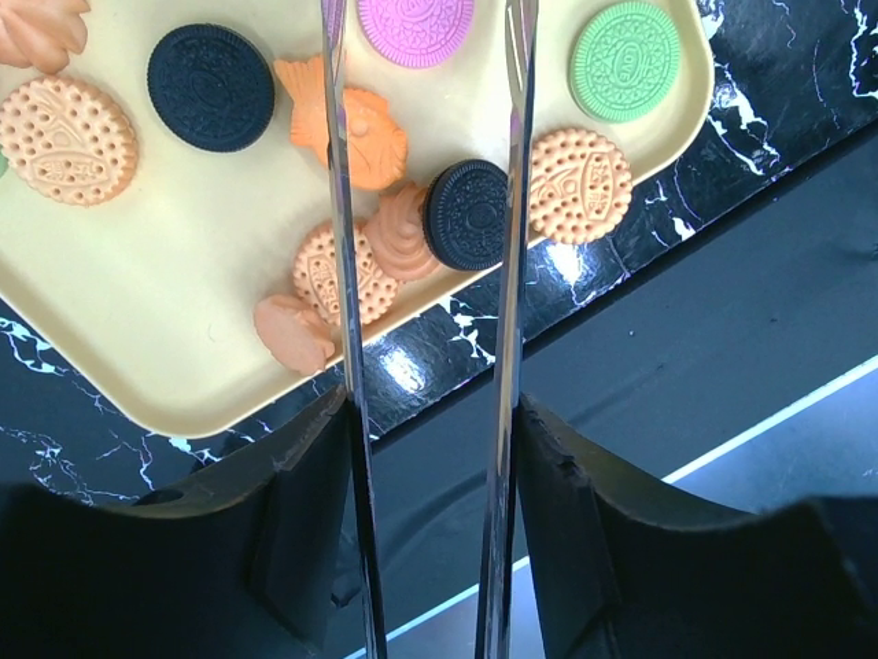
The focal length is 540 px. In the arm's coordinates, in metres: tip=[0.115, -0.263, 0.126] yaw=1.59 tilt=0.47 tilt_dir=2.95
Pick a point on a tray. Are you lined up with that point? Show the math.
Tray: pixel (141, 284)
Where the gripper would land: (411, 283)
Error right in the image: about -0.124 m
Error up in the image: about 0.000 m
Image right, in the arm's axes = (cos(yaw), sin(yaw)) = (cos(1.59), sin(1.59)) = (-0.019, 1.000)
Image up, in the arm's axes = (-sin(yaw), cos(yaw)) = (-1.000, -0.019)
Move = error right * image right + error up * image up = -0.124 * (-0.019, 1.000) + 0.000 * (-1.000, -0.019) = (0.002, -0.124) m
New position = tip + move = (0.115, -0.263) + (0.002, -0.124) = (0.117, -0.387) m
Length of the move = sqrt(0.002^2 + (-0.124)^2) = 0.124 m
Lined up (within 0.02 m)? 0.124 >= 0.02, so no
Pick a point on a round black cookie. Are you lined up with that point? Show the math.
Round black cookie: pixel (209, 78)
Where the gripper would land: (411, 283)
Error right in the image: about -0.077 m
Error up in the image: about 0.086 m
Image right, in the arm's axes = (cos(yaw), sin(yaw)) = (cos(1.59), sin(1.59)) = (-0.019, 1.000)
Image up, in the arm's axes = (-sin(yaw), cos(yaw)) = (-1.000, -0.019)
Move = error right * image right + error up * image up = -0.077 * (-0.019, 1.000) + 0.086 * (-1.000, -0.019) = (-0.085, -0.079) m
New position = tip + move = (0.115, -0.263) + (-0.085, -0.079) = (0.030, -0.342) m
Length of the move = sqrt((-0.085)^2 + (-0.079)^2) = 0.116 m
Lined up (within 0.02 m)? 0.116 >= 0.02, so no
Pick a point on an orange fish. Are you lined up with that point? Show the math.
Orange fish: pixel (376, 140)
Where the gripper would land: (411, 283)
Error right in the image: about -0.015 m
Error up in the image: about 0.063 m
Image right, in the arm's axes = (cos(yaw), sin(yaw)) = (cos(1.59), sin(1.59)) = (-0.019, 1.000)
Image up, in the arm's axes = (-sin(yaw), cos(yaw)) = (-1.000, -0.019)
Move = error right * image right + error up * image up = -0.015 * (-0.019, 1.000) + 0.063 * (-1.000, -0.019) = (-0.063, -0.016) m
New position = tip + move = (0.115, -0.263) + (-0.063, -0.016) = (0.052, -0.279) m
Length of the move = sqrt((-0.063)^2 + (-0.016)^2) = 0.065 m
Lined up (within 0.02 m)? 0.065 >= 0.02, so no
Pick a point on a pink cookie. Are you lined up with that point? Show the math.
Pink cookie: pixel (416, 33)
Where the gripper would land: (411, 283)
Error right in the image: about 0.002 m
Error up in the image: about 0.103 m
Image right, in the arm's axes = (cos(yaw), sin(yaw)) = (cos(1.59), sin(1.59)) = (-0.019, 1.000)
Image up, in the arm's axes = (-sin(yaw), cos(yaw)) = (-1.000, -0.019)
Move = error right * image right + error up * image up = 0.002 * (-0.019, 1.000) + 0.103 * (-1.000, -0.019) = (-0.103, 0.000) m
New position = tip + move = (0.115, -0.263) + (-0.103, 0.000) = (0.012, -0.263) m
Length of the move = sqrt((-0.103)^2 + 0.000^2) = 0.103 m
Lined up (within 0.02 m)? 0.103 >= 0.02, so no
